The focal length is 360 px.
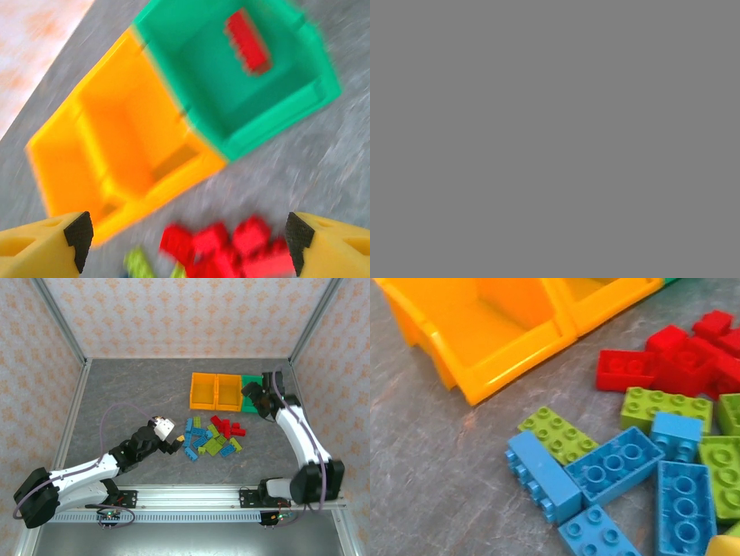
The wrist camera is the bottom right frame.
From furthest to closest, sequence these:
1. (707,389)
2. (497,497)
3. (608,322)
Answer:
(608,322) > (707,389) > (497,497)

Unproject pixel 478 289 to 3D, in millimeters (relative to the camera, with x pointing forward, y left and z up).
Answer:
(423, 93, 154)

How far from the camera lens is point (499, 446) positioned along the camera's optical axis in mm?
293

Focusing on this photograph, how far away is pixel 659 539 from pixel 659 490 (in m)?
0.03

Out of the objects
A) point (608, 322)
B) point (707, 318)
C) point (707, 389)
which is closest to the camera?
point (707, 389)

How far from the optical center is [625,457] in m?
0.25

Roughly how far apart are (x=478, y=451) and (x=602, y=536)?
0.12 m

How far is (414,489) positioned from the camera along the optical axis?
27.0 cm

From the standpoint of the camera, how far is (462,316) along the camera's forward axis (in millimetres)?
410

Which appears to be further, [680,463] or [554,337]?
[554,337]

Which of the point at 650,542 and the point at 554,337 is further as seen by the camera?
the point at 554,337

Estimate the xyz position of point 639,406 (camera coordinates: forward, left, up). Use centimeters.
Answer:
(28.2, -6.5, 0.8)

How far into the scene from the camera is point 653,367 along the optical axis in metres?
0.31

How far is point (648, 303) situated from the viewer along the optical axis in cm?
40.8

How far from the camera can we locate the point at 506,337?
381 millimetres

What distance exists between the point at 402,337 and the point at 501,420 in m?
0.18

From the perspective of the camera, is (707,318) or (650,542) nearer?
(650,542)

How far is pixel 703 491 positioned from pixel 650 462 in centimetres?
3.7

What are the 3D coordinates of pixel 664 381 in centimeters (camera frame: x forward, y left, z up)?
(30.3, -9.0, 2.9)

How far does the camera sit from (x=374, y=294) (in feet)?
1.54

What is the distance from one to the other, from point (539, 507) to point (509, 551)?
0.04 m

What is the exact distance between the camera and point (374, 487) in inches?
10.75

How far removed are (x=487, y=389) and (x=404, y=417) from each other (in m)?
0.09
